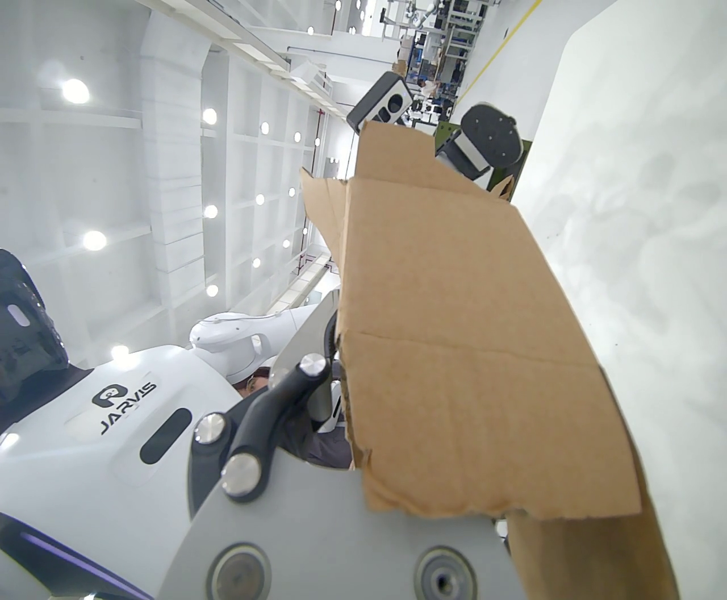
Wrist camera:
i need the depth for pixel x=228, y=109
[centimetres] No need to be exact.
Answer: Roughly 413 cm.
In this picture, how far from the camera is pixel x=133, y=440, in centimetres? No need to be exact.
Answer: Roughly 27 cm.
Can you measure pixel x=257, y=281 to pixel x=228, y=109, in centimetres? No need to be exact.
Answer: Roughly 330 cm.
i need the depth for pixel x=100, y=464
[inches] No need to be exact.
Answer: Roughly 10 in.
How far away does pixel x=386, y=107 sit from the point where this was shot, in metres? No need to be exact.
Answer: Roughly 0.28 m.
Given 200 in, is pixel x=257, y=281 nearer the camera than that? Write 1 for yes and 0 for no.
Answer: 0
